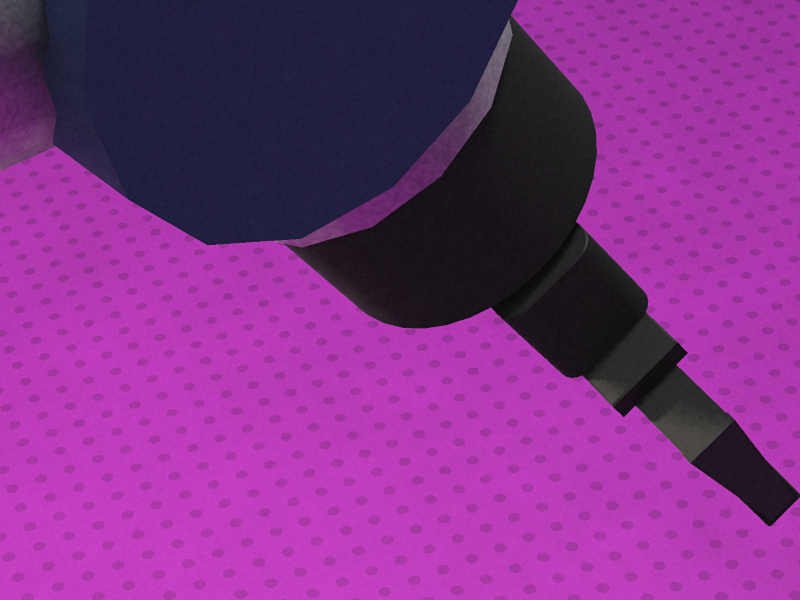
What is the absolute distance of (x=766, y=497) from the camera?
508 millimetres

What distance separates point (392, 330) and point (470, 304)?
2.305 ft

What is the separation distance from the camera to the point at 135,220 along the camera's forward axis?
4.086 ft

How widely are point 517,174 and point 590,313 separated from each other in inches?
1.65

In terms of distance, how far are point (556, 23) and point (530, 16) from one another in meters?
0.019

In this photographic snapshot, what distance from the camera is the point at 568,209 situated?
0.450 meters

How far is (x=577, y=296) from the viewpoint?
45.7cm

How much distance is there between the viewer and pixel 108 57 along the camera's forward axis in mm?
340

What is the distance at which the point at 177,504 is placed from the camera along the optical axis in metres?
1.059

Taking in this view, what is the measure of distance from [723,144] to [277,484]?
1.224ft

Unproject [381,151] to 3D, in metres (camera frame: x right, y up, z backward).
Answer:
(-0.003, 0.027, -0.394)

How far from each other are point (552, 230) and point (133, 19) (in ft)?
0.441

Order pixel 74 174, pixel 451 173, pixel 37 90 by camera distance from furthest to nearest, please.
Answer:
1. pixel 74 174
2. pixel 451 173
3. pixel 37 90

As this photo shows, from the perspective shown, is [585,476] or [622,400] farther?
[585,476]

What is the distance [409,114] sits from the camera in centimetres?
39.4

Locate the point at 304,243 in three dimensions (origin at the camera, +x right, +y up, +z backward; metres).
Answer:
(-0.019, 0.011, -0.430)

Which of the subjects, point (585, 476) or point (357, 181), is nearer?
point (357, 181)

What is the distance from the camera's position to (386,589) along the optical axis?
3.303 feet

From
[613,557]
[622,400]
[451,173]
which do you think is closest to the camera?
[451,173]

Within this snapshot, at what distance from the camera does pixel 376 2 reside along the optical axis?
1.231 ft

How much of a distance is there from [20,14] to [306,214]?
2.83 inches

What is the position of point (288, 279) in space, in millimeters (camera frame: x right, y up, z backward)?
(-62, 11, -1194)
